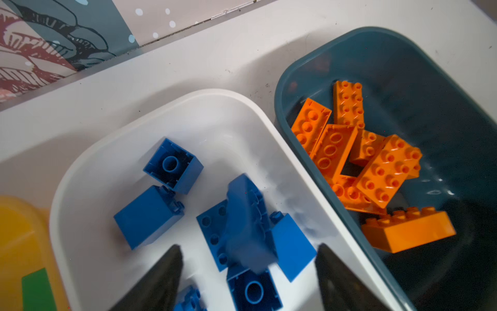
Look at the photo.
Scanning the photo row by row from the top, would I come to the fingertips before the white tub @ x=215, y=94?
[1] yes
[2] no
2
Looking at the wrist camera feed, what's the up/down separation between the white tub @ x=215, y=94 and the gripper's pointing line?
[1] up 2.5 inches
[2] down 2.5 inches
1
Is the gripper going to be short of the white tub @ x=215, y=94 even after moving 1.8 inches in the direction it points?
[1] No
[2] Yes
2
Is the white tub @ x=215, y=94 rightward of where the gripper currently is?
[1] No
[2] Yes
1
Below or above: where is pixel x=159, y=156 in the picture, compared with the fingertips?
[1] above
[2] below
1
